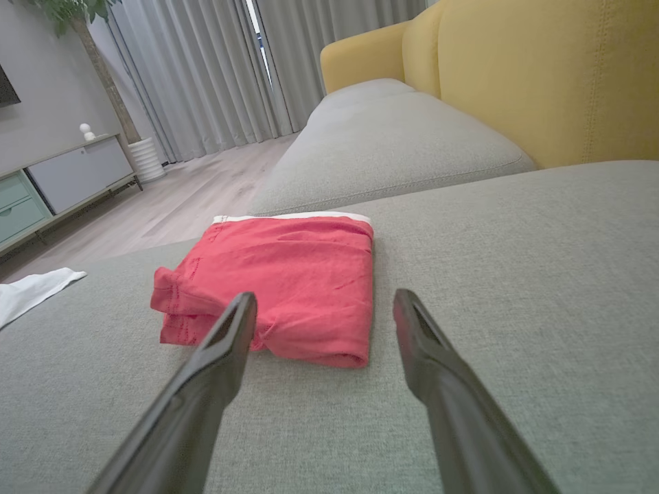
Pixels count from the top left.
which farther the low cabinet at pixel <18, 191> vs the spot at pixel <270, 116>:
The spot at pixel <270, 116>.
lens-to-spot at pixel <38, 170> distance:
2.04 meters.
3D dist the low cabinet at pixel <18, 191> to the spot at pixel <38, 170>:
0.20 meters.
depth of the spot at pixel <334, 169>:
0.70 meters.
distance from camera to the spot at pixel <183, 195>:
2.45 meters.
